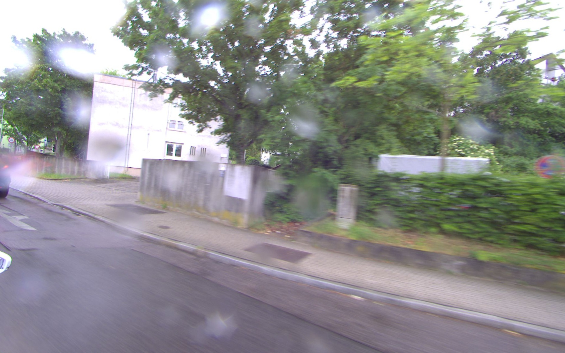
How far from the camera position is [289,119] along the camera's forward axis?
428 inches

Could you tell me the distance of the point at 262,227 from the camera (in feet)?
27.5

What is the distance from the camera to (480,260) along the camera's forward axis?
575cm

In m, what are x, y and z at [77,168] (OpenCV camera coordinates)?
(-14.14, -1.02, 19.92)

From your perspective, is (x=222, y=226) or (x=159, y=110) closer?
(x=222, y=226)

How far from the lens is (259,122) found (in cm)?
1134

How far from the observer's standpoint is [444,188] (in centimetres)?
692

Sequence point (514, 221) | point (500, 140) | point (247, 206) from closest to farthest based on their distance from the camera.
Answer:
point (514, 221) < point (247, 206) < point (500, 140)

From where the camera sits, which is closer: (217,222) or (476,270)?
(476,270)

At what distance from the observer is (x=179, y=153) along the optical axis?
116 feet

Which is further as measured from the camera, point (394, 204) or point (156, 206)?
point (156, 206)

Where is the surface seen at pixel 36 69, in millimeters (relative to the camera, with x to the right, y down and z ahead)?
(-20385, -9134, 23986)

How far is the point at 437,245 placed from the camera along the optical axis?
21.0 ft

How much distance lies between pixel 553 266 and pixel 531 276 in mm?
551

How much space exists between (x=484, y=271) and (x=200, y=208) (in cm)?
784

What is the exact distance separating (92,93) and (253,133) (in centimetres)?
2591

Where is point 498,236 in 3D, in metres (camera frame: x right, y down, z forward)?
(4.83, 1.13, 6.54)

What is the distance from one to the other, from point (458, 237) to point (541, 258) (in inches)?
59.7

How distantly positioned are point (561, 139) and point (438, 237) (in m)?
34.8

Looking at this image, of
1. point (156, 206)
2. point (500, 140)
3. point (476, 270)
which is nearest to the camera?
point (476, 270)

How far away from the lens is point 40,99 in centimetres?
2532

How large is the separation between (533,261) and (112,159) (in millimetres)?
30016

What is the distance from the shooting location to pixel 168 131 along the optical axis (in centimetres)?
2815
